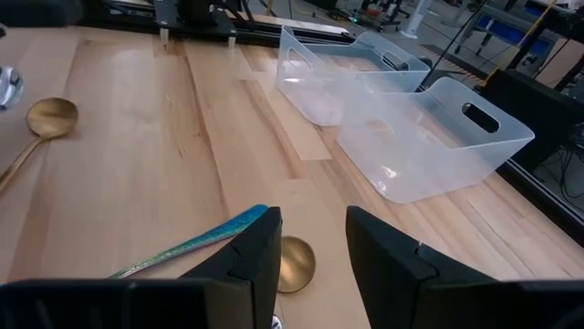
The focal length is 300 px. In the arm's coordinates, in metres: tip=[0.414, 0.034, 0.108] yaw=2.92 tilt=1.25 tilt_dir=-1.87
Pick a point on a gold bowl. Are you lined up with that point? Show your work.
Gold bowl: pixel (294, 263)
Going straight down, the gripper lands: below the image
Offset right in the image ≈ 0.018 m
Offset up in the image ≈ 0.049 m
Image right, in the arm's axes = (cos(yaw), sin(yaw)) = (cos(2.92), sin(2.92)) = (-0.976, 0.220)
Image up, in the arm's axes = (-sin(yaw), cos(yaw)) = (-0.220, -0.976)
Move = offset right · image right + offset up · image up = 0.018 · (-0.976, 0.220) + 0.049 · (-0.220, -0.976) = (-0.028, -0.044) m
Goal = tip + move = (0.414, 0.034) + (-0.028, -0.044) = (0.386, -0.010) m
Distance to move = √((-0.028)² + (-0.044)²) = 0.052 m
Lined up (within 0.02 m)? 0.052 ≥ 0.02, so no
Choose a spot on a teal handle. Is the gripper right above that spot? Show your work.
Teal handle: pixel (191, 242)
Going straight down, the gripper lands: below the image
Offset right in the image ≈ -0.059 m
Offset up in the image ≈ 0.061 m
Image right, in the arm's axes = (cos(yaw), sin(yaw)) = (cos(2.92), sin(2.92)) = (-0.976, 0.220)
Image up, in the arm's axes = (-sin(yaw), cos(yaw)) = (-0.220, -0.976)
Move = offset right · image right + offset up · image up = -0.059 · (-0.976, 0.220) + 0.061 · (-0.220, -0.976) = (0.044, -0.073) m
Goal = tip + move = (0.414, 0.034) + (0.044, -0.073) = (0.458, -0.039) m
Distance to move = √(0.044² + (-0.073)²) = 0.085 m
Lined up (within 0.02 m)? 0.085 ≥ 0.02, so no
